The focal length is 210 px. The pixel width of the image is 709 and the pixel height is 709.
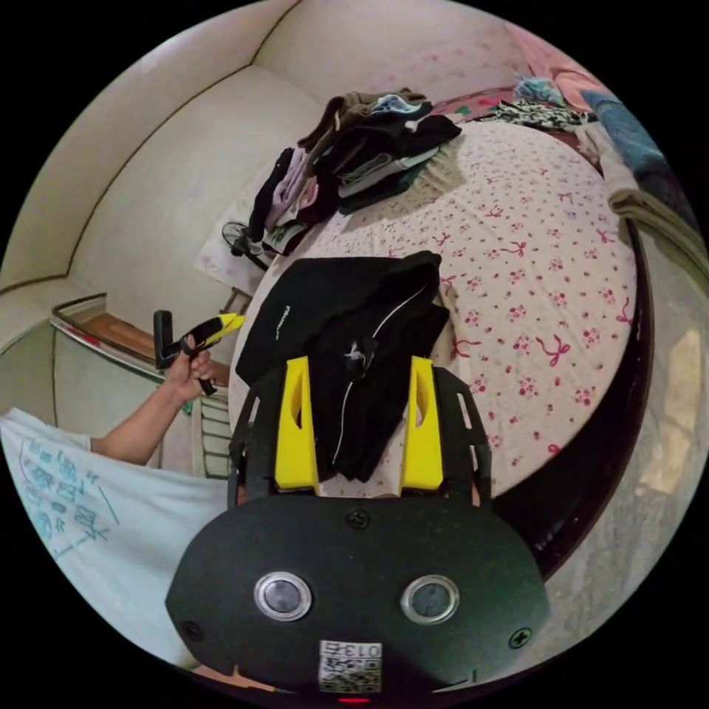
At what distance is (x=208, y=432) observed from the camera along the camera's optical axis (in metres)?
0.749

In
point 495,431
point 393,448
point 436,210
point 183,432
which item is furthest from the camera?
point 183,432

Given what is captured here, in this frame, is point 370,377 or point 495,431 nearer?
point 495,431

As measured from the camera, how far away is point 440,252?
0.767 feet

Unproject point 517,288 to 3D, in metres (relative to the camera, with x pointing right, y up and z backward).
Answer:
(0.153, 0.067, -0.153)

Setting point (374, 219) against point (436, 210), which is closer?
point (436, 210)

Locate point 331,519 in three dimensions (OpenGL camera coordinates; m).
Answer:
(-0.006, -0.042, -0.044)

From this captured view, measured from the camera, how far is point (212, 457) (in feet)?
2.157

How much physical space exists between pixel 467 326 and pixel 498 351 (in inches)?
1.56

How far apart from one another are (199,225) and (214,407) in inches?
66.13

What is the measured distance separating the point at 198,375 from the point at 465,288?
1.388 ft

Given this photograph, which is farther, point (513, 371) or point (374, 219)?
point (374, 219)

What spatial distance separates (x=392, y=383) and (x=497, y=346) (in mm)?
103

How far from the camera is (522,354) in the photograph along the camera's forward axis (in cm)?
13.7

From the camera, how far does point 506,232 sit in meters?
0.174

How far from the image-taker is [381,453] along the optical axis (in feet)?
0.629

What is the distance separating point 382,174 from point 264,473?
520 mm

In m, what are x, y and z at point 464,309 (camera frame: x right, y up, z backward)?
(0.109, 0.050, -0.188)

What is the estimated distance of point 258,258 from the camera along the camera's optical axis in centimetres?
156.0

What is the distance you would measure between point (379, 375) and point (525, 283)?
6.73 inches

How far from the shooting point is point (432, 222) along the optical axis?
26.3cm

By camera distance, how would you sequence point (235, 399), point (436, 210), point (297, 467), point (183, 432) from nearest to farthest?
point (297, 467) → point (436, 210) → point (235, 399) → point (183, 432)

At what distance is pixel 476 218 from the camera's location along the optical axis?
20.8 centimetres
